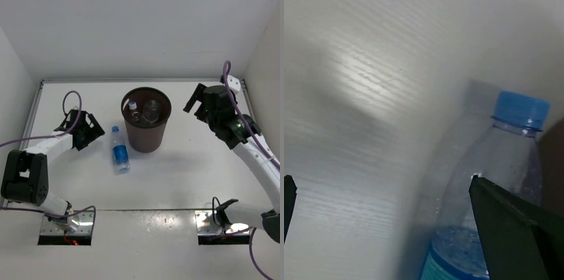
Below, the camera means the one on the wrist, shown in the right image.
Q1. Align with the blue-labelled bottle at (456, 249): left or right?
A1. right

